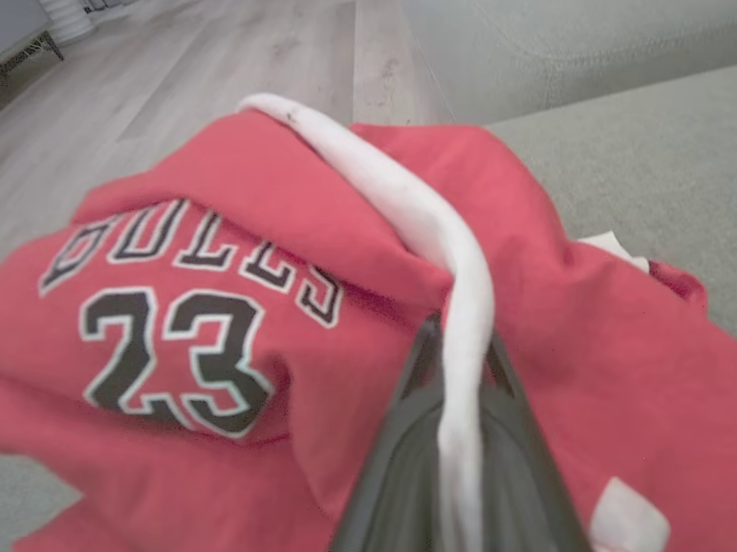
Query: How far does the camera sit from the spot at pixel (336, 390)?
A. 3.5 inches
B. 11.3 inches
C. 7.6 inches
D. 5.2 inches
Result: A. 3.5 inches
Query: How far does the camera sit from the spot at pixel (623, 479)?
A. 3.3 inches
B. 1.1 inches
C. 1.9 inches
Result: A. 3.3 inches
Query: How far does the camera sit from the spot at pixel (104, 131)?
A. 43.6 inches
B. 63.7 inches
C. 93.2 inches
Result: B. 63.7 inches
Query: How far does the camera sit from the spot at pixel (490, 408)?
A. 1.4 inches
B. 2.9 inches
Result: B. 2.9 inches
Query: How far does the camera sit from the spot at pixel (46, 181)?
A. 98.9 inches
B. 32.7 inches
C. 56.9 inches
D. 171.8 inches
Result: C. 56.9 inches
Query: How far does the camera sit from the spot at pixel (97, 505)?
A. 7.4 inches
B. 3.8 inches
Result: B. 3.8 inches
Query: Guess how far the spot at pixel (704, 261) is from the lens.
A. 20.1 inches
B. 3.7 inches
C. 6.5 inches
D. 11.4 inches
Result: C. 6.5 inches
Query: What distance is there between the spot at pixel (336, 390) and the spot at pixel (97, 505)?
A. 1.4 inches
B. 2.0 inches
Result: B. 2.0 inches
